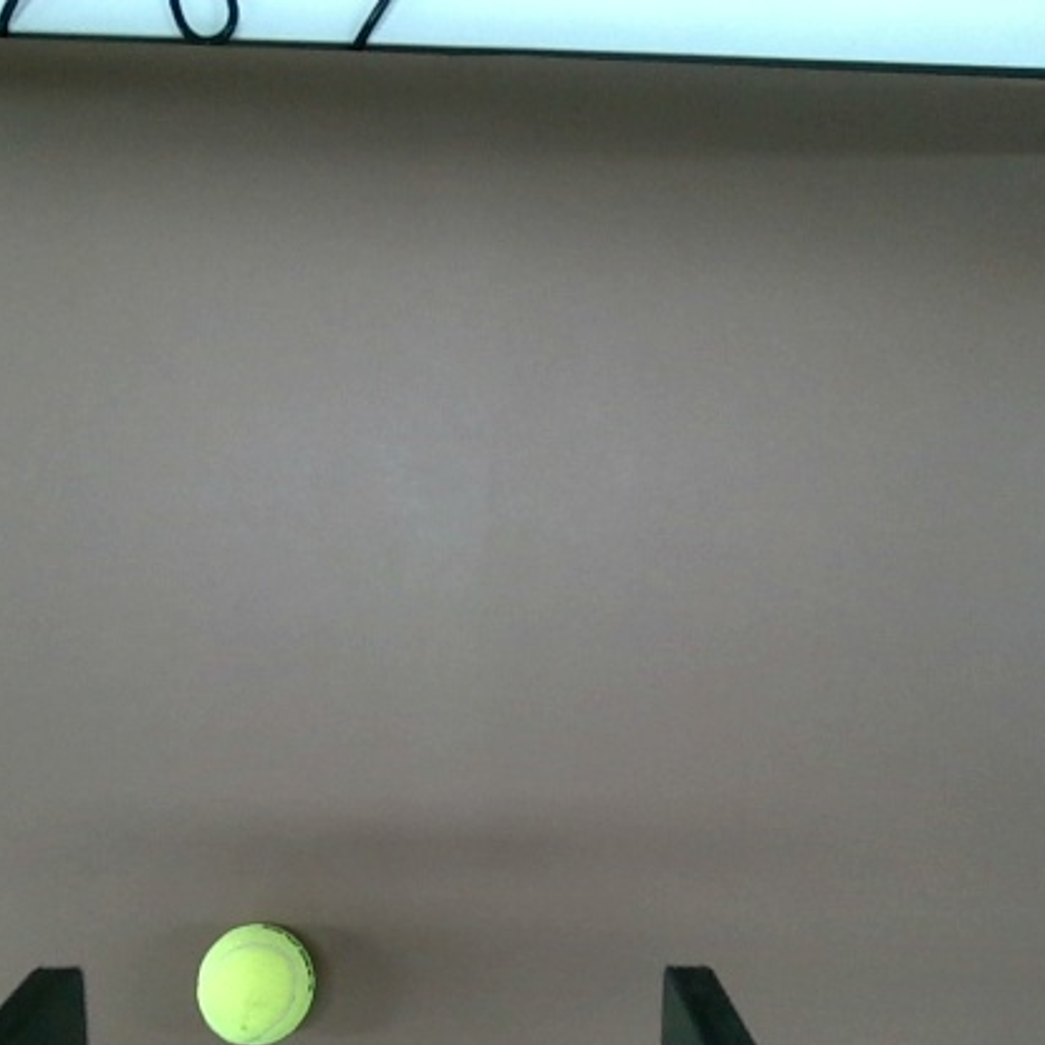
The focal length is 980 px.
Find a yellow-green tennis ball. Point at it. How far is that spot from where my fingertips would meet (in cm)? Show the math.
Where the fingertips would meet: at (377, 986), depth ≈ 16.4 cm
Yellow-green tennis ball: at (256, 983), depth ≈ 54.7 cm
Forward = object depth - fingertip depth = 54.7 - 16.4 = 38.3 cm
Right of the fingertips ≈ -9.2 cm
Down from the fingertips ≈ 14.3 cm
Distance = √(forward² + right² + down²) = √(38.3² + (-9.2)² + 14.3²) = 41.9 cm
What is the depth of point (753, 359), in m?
0.60
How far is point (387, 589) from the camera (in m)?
0.60
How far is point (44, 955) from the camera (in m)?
0.59
